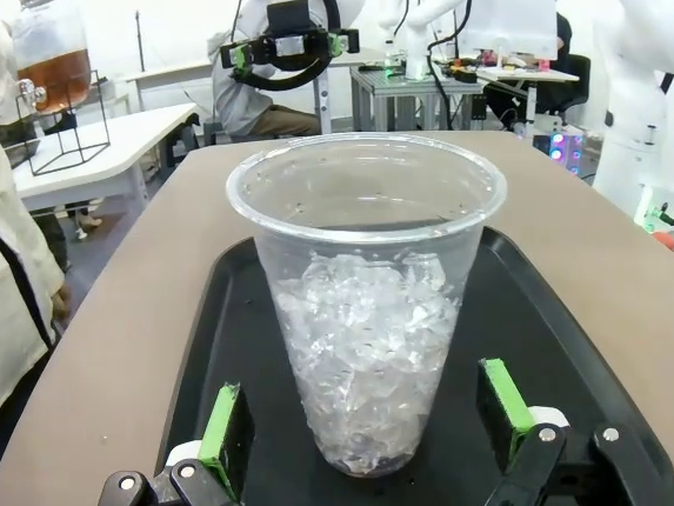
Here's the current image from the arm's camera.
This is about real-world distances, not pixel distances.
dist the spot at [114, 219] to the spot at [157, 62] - 175.6 cm.
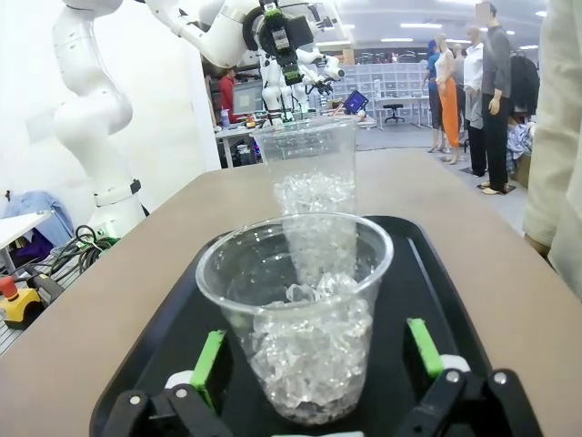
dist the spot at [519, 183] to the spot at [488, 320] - 371.8 cm.
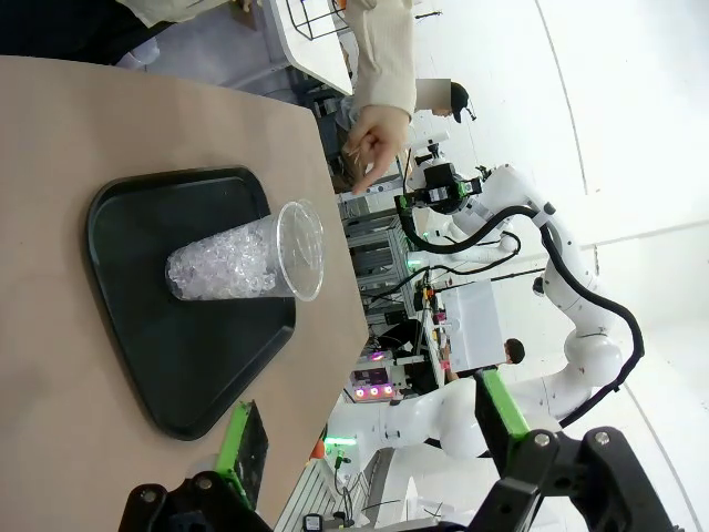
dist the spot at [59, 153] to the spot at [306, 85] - 347.3 cm.
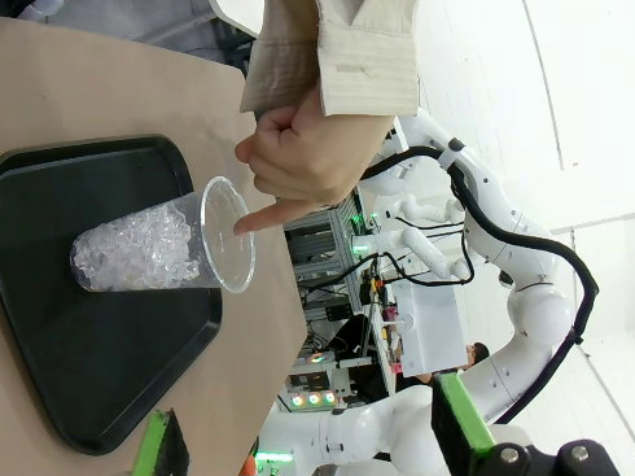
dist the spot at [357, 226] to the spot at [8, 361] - 271.7 cm.
